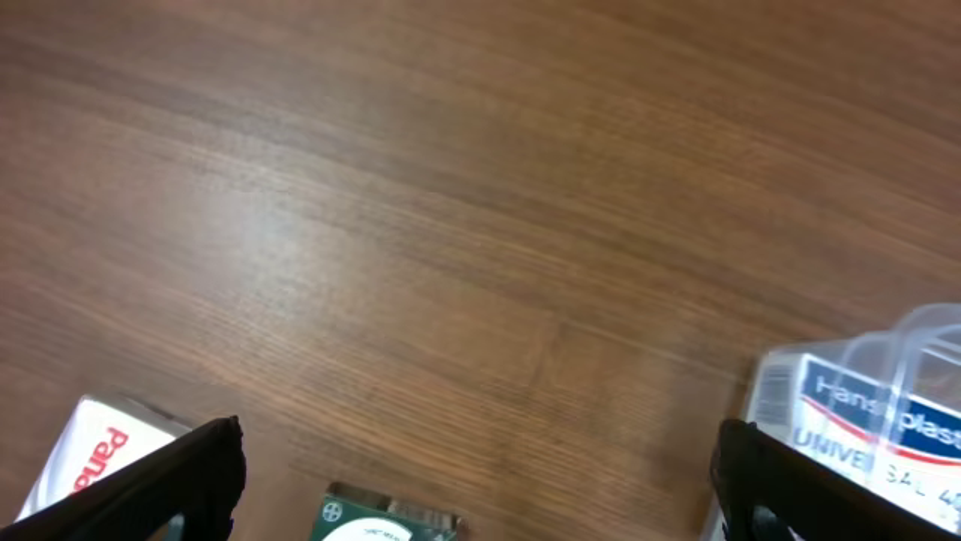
The lateral and vertical move bringing the gripper in line with the green Zam-Buk box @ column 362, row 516 is 52 millimeters left and 121 millimeters down.
The depth of the green Zam-Buk box is 216 millimeters.
